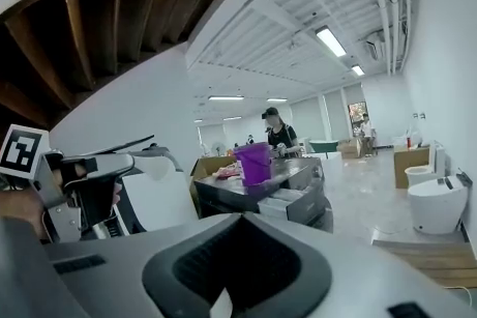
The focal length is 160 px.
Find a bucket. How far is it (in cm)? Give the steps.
Pixel: (252, 163)
Opposite edges: (241, 168), (269, 159)
Size in the image = √((269 − 241)² + (168 − 159)²) = 29 px
True size ≈ 12.2 cm
Depth = focal length × true size ÷ size in the image = 160 × 12.2 ÷ 29 = 67.3 cm
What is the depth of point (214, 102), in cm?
436.4
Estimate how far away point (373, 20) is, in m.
1.825
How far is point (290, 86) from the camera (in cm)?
481.4
